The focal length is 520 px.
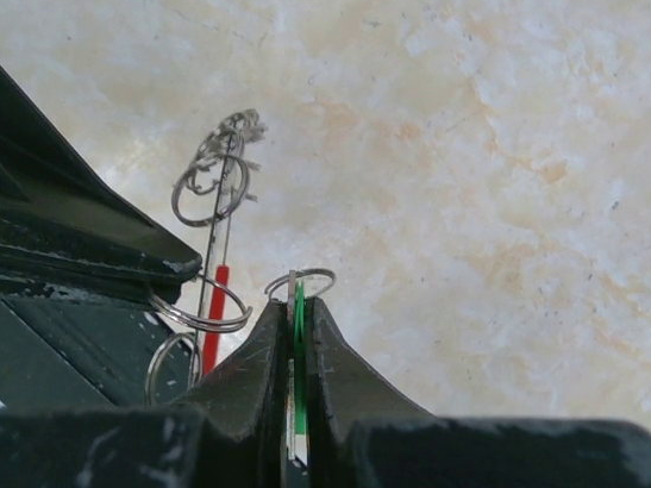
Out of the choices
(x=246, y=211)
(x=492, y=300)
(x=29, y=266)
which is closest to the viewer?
(x=29, y=266)

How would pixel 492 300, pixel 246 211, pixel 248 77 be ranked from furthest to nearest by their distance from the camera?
pixel 492 300
pixel 246 211
pixel 248 77

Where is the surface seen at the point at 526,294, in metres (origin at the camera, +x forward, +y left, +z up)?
(0.389, -0.150, -0.038)

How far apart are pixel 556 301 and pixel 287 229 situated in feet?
0.700

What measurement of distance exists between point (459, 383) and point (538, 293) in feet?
0.298

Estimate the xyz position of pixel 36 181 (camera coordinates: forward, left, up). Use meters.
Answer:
(0.105, 0.060, 0.013)

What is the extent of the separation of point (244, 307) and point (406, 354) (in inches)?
4.97

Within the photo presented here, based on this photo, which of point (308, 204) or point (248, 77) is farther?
point (308, 204)

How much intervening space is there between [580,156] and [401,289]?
0.520ft

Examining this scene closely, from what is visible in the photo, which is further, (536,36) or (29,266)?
(536,36)

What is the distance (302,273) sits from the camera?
357 mm

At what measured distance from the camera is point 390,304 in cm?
37.4

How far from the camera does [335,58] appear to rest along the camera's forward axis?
32.4cm

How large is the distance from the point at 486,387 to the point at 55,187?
37.0 cm

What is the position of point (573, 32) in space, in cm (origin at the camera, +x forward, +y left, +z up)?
(34.4, -16.6, 14.2)

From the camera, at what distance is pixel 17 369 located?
1.099 feet

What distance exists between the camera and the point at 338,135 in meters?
0.336

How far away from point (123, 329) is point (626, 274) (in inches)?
14.70

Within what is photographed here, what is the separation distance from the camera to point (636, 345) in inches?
16.41

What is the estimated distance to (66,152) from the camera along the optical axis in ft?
0.378

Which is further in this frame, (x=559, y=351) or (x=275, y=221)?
(x=559, y=351)

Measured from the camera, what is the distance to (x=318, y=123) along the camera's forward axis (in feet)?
1.091

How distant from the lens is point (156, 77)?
0.310m
